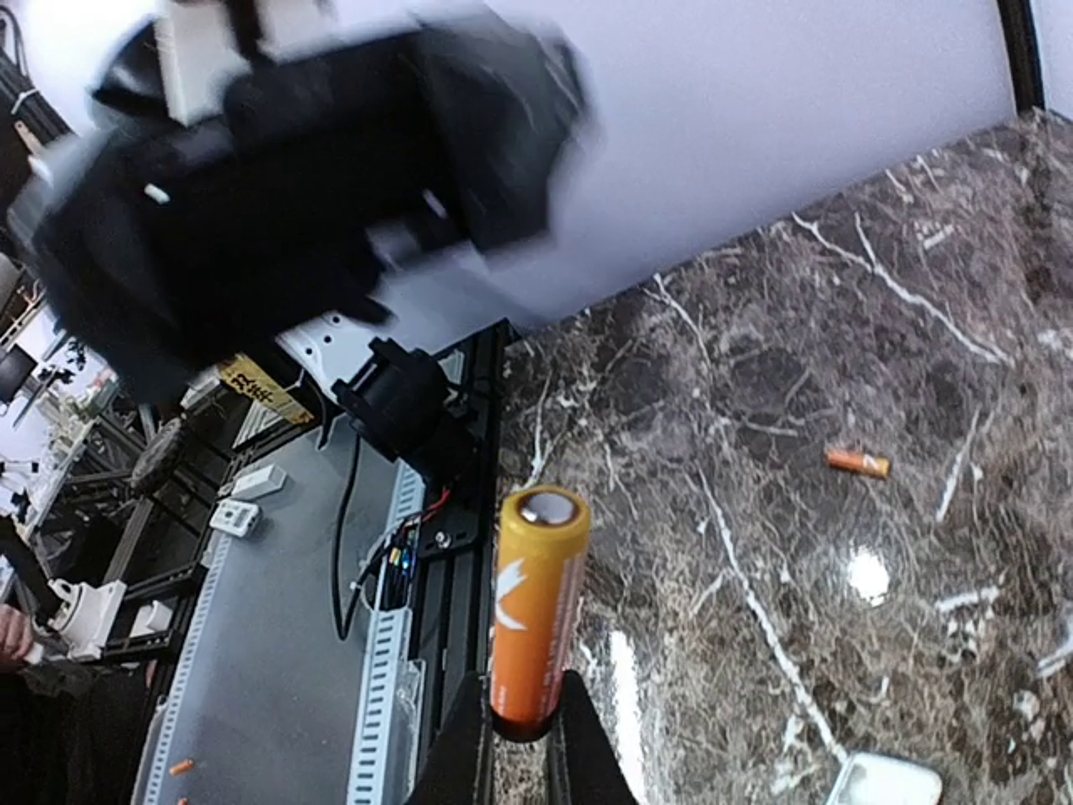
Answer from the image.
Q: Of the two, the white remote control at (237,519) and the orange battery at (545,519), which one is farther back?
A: the white remote control
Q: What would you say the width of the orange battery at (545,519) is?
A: 1.0 cm
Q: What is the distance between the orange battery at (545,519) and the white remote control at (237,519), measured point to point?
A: 77.6 cm
